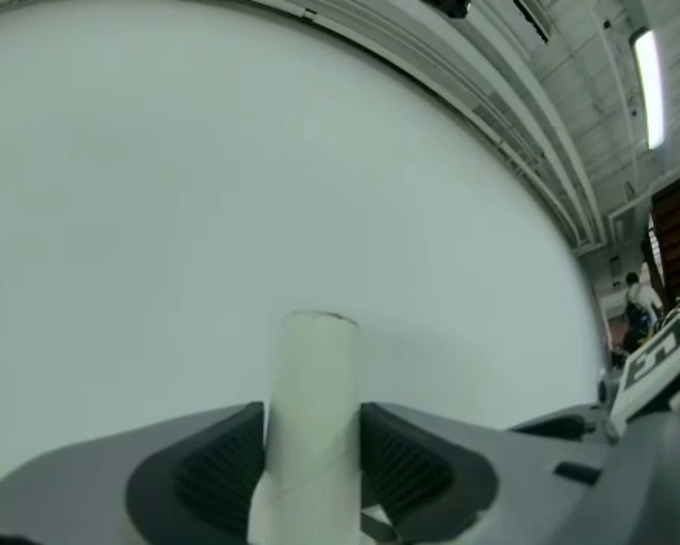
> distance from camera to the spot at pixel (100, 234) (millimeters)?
181 mm.
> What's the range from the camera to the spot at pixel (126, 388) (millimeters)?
149 mm.
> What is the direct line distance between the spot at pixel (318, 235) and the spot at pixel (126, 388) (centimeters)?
28.8 cm.
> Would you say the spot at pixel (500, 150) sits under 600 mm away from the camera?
No.
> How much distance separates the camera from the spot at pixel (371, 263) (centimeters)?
35.9 cm.
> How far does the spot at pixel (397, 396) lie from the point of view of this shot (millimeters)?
292 mm.
